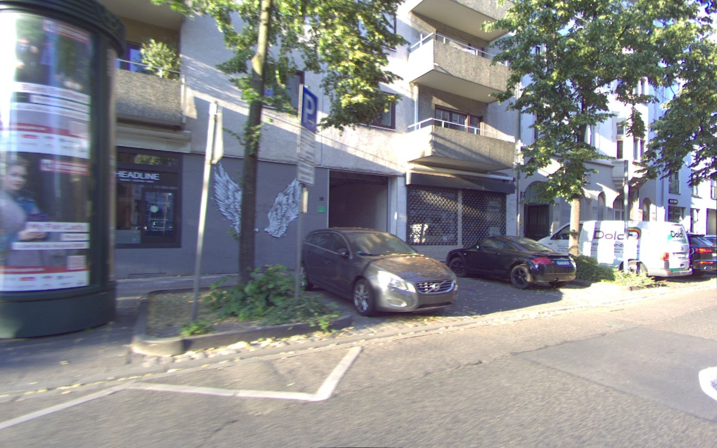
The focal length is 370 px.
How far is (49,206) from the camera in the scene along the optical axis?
15.6ft

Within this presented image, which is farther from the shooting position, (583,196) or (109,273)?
(583,196)

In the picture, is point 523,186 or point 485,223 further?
point 523,186

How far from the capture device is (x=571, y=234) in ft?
39.3

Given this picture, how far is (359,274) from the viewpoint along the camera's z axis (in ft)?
21.8

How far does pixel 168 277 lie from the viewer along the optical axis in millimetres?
9754

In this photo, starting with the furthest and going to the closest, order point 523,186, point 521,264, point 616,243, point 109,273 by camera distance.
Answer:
1. point 523,186
2. point 616,243
3. point 521,264
4. point 109,273

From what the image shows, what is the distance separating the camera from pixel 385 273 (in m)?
6.12

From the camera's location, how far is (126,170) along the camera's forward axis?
9774 millimetres

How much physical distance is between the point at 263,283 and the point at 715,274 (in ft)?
52.8

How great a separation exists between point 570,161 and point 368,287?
8699 millimetres

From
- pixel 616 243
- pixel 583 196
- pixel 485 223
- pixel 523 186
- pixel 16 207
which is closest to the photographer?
pixel 16 207

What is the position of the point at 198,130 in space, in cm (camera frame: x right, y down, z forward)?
(-475, -269, 1076)

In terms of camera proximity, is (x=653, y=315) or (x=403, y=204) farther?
(x=403, y=204)

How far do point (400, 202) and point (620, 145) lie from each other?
55.6 feet

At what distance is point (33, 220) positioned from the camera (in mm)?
4687

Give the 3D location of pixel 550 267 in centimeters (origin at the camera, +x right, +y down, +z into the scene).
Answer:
(478, 98, 928)

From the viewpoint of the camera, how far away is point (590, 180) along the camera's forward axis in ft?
70.5

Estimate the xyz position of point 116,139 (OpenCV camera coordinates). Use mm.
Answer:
(-6443, -2205, 9694)

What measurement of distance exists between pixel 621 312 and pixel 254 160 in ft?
24.0

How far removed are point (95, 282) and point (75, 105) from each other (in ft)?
7.74

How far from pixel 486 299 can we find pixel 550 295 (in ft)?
6.51

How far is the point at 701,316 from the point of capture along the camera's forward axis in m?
6.56
